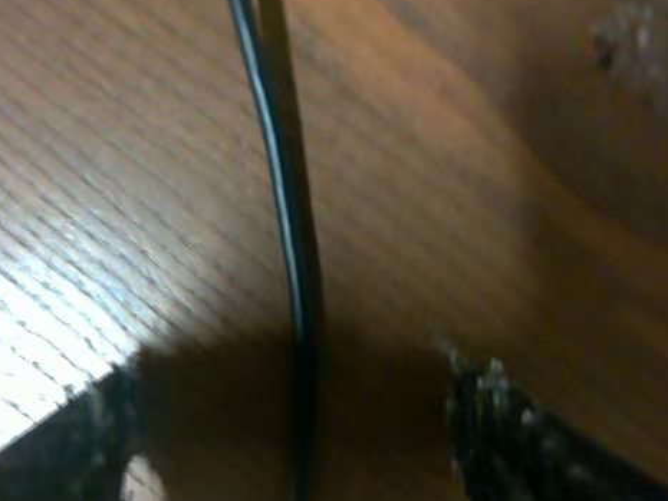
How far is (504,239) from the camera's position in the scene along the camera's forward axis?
0.336ft

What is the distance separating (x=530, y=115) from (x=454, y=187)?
22 millimetres

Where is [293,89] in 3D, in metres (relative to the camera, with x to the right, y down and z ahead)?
(-0.009, -0.033, 0.096)

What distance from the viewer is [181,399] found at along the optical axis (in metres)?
0.10

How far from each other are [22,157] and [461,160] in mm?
92

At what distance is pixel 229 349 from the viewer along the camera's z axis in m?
0.10

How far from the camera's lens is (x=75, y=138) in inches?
3.59

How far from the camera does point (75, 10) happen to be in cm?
9.0

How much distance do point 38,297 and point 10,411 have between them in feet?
0.08

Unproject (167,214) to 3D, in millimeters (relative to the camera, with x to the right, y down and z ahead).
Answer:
(-35, -7, 94)

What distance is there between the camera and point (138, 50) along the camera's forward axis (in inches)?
3.62

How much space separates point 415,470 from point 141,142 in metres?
0.09

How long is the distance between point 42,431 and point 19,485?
1.3 centimetres

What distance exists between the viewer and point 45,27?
0.09 metres

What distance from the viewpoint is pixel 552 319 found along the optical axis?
104mm

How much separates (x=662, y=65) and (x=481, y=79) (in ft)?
0.12

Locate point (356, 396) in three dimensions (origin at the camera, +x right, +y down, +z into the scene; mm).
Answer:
(5, 31, 101)

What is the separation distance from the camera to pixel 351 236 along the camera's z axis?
0.324ft
